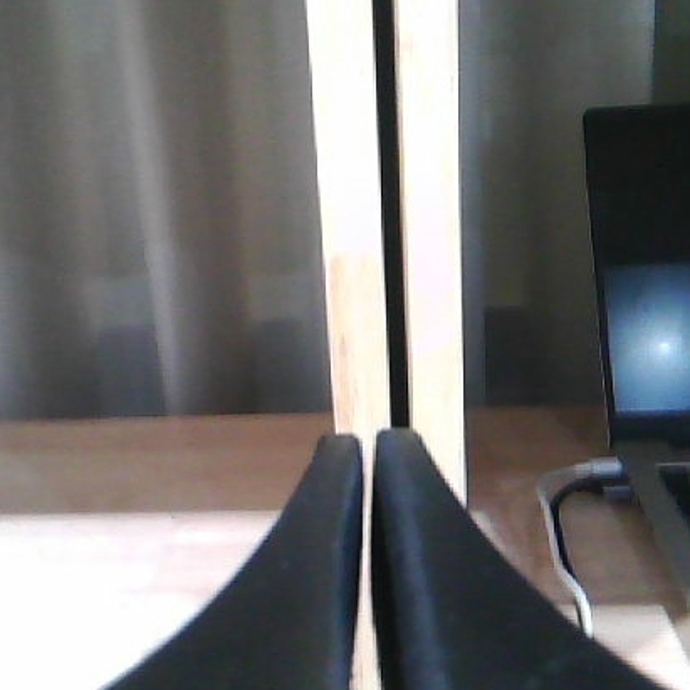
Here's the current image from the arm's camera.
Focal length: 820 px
Q1. Which gripper-frame move puts the fingers right at the pale upright wooden post @ 353,167 in cm?
A1. Left: 0.1 cm, then up: 1.2 cm, then forward: 14.7 cm.

